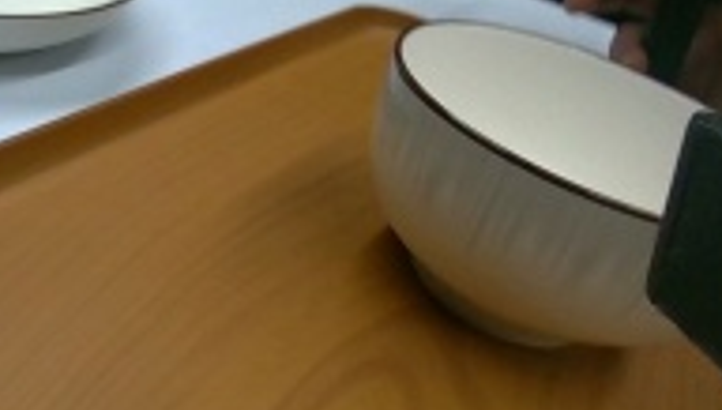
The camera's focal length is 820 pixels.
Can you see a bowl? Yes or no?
Yes
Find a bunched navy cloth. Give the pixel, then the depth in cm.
I can't spot any bunched navy cloth.
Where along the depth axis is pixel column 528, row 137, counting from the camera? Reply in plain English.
Somewhere near 29.1cm.
